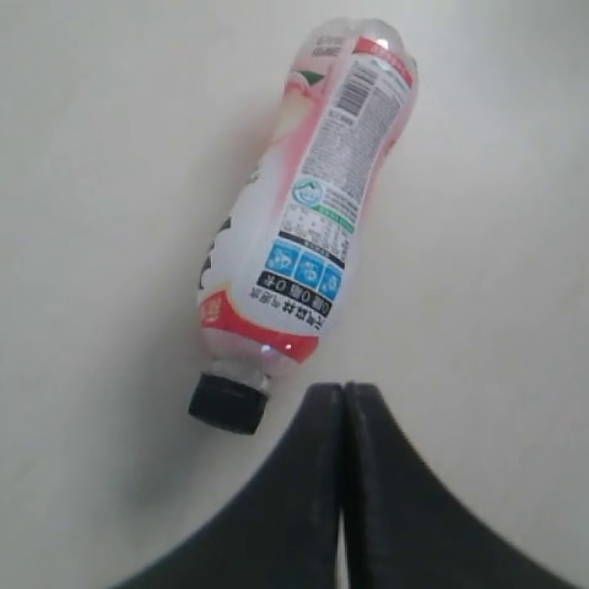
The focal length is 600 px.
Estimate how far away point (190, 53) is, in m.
0.32
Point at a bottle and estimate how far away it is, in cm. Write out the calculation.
Location: (301, 234)
Endpoints: (208, 423), (388, 25)
Apparent size = √((388 - 208)² + (423 - 25)²) = 437 px
Real size ≈ 20.2 cm
Depth = focal length × real size / apparent size = 600 × 20.2 / 437 = 27.7 cm
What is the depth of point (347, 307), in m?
0.32
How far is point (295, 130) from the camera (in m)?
0.28
